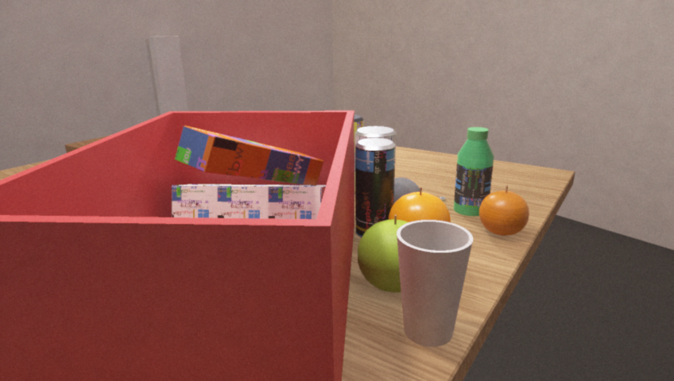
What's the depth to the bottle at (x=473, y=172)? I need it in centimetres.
66.2 centimetres
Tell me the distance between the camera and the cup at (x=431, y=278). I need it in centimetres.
37.3 centimetres
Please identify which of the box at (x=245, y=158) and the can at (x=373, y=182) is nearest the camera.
The box
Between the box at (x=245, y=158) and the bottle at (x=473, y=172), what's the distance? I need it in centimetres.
36.7 centimetres
